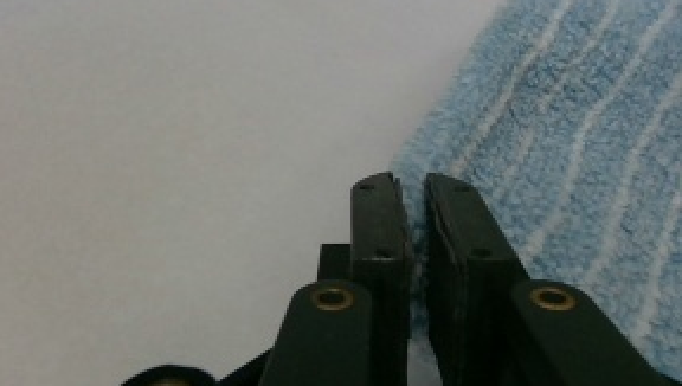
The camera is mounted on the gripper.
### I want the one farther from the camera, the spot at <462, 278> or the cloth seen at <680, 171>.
The farther one is the cloth seen at <680, 171>.

